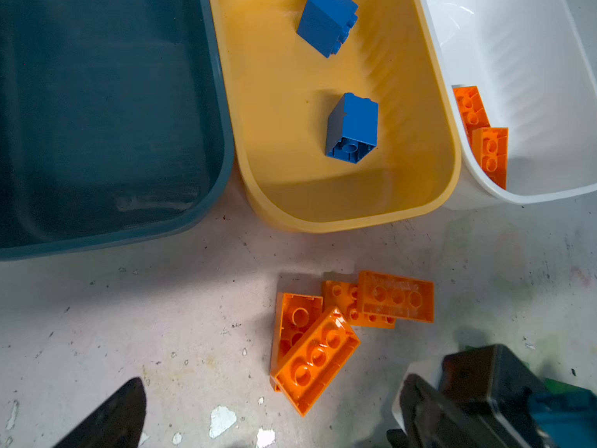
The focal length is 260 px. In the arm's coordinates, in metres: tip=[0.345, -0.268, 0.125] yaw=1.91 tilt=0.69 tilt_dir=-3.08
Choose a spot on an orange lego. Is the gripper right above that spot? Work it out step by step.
Orange lego: pixel (309, 367)
Spot straight below the gripper: (238, 333)
Error right in the image ≈ 0.044 m
Error up in the image ≈ -0.018 m
Image right, in the arm's axes = (cos(yaw), sin(yaw)) = (cos(1.91), sin(1.91)) = (-0.333, 0.943)
Image up, in the arm's axes = (-sin(yaw), cos(yaw)) = (-0.943, -0.333)
Move = error right × image right + error up × image up = 0.044 × (-0.333, 0.943) + (-0.018) × (-0.943, -0.333) = (0.002, 0.047) m
Goal = tip + move = (0.345, -0.268) + (0.002, 0.047) = (0.347, -0.221) m
Distance to move = √(0.002² + 0.047²) = 0.047 m
Lined up (within 0.02 m)? 0.047 ≥ 0.02, so no
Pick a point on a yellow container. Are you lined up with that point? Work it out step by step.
Yellow container: pixel (311, 192)
Spot straight below the gripper: (238, 333)
Error right in the image ≈ 0.061 m
Error up in the image ≈ 0.108 m
Image right, in the arm's axes = (cos(yaw), sin(yaw)) = (cos(1.91), sin(1.91)) = (-0.333, 0.943)
Image up, in the arm's axes = (-sin(yaw), cos(yaw)) = (-0.943, -0.333)
Move = error right × image right + error up × image up = 0.061 × (-0.333, 0.943) + 0.108 × (-0.943, -0.333) = (-0.122, 0.022) m
Goal = tip + move = (0.345, -0.268) + (-0.122, 0.022) = (0.223, -0.246) m
Distance to move = √((-0.122)² + 0.022²) = 0.124 m
Lined up (within 0.02 m)? 0.124 ≥ 0.02, so no
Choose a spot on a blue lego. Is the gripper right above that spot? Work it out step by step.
Blue lego: pixel (327, 22)
Spot straight below the gripper: (238, 333)
Error right in the image ≈ 0.069 m
Error up in the image ≈ 0.244 m
Image right, in the arm's axes = (cos(yaw), sin(yaw)) = (cos(1.91), sin(1.91)) = (-0.333, 0.943)
Image up, in the arm's axes = (-sin(yaw), cos(yaw)) = (-0.943, -0.333)
Move = error right × image right + error up × image up = 0.069 × (-0.333, 0.943) + 0.244 × (-0.943, -0.333) = (-0.253, -0.016) m
Goal = tip + move = (0.345, -0.268) + (-0.253, -0.016) = (0.092, -0.284) m
Distance to move = √((-0.253)² + (-0.016)²) = 0.254 m
Lined up (within 0.02 m)? 0.254 ≥ 0.02, so no
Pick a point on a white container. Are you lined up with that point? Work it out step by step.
White container: pixel (508, 46)
Spot straight below the gripper: (238, 333)
Error right in the image ≈ 0.275 m
Error up in the image ≈ 0.263 m
Image right, in the arm's axes = (cos(yaw), sin(yaw)) = (cos(1.91), sin(1.91)) = (-0.333, 0.943)
Image up, in the arm's axes = (-sin(yaw), cos(yaw)) = (-0.943, -0.333)
Move = error right × image right + error up × image up = 0.275 × (-0.333, 0.943) + 0.263 × (-0.943, -0.333) = (-0.340, 0.172) m
Goal = tip + move = (0.345, -0.268) + (-0.340, 0.172) = (0.005, -0.096) m
Distance to move = √((-0.340)² + 0.172²) = 0.381 m
Lined up (within 0.02 m)? 0.381 ≥ 0.02, so no
